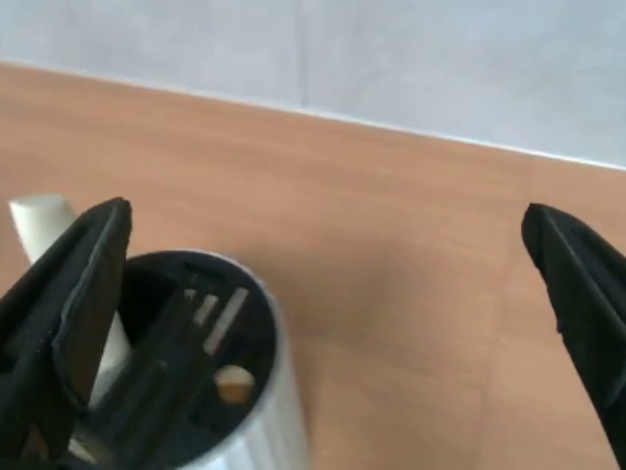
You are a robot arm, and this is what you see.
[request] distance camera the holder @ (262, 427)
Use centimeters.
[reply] 27cm
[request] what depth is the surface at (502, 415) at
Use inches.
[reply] 19in
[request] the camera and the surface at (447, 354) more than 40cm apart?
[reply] yes
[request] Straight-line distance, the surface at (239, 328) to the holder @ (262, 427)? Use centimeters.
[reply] 6cm
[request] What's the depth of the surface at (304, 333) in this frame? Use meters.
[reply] 0.54m
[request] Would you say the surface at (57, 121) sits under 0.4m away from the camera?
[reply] no
